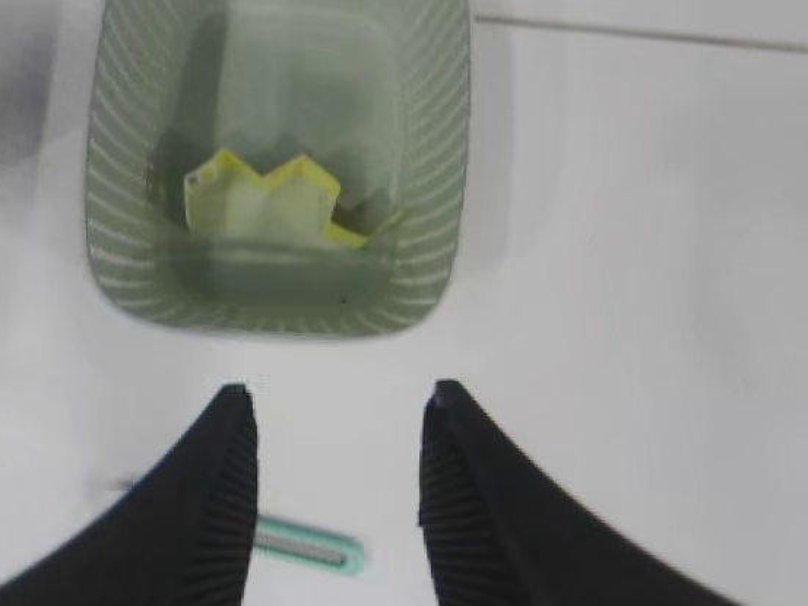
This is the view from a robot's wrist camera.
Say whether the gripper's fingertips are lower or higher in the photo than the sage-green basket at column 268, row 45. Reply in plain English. In the photo, the gripper's fingertips appear lower than the sage-green basket at column 268, row 45.
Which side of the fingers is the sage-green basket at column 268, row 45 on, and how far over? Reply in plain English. Measured left/right from the fingertips, the sage-green basket sits 3.1 cm to the left.
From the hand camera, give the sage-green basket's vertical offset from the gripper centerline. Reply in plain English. In the wrist camera image, the vertical offset of the sage-green basket from the gripper's pointing line is 1.4 cm up.
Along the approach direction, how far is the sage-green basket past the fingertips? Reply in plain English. In the gripper's forward direction, the gap from the tips to the sage-green basket measures 30.6 cm.
